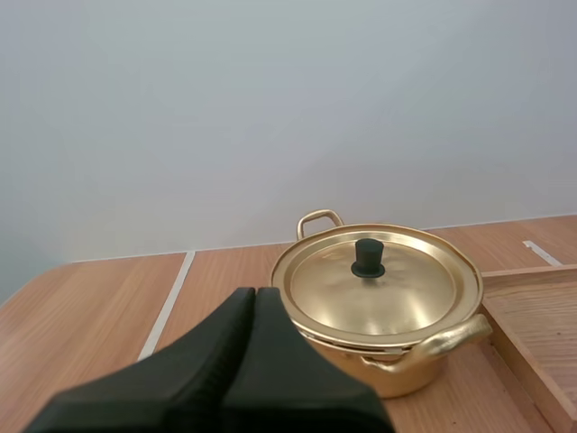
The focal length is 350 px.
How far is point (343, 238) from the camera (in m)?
0.357
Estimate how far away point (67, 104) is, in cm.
42.2
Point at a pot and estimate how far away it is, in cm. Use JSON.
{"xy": [383, 297], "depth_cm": 26.2}
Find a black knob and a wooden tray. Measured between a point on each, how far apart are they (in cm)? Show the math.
Black knob: pixel (367, 266), depth ≈ 28.2 cm
Wooden tray: pixel (529, 304), depth ≈ 33.2 cm
Gap across the image ≈ 17.2 cm
Depth gap = 33.2 − 28.2 = 5.0 cm
Straight-line distance = √(gap across the image² + depth gap²) = √(17.2² + 5.0²) = 17.9 cm
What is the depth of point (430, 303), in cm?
25.5
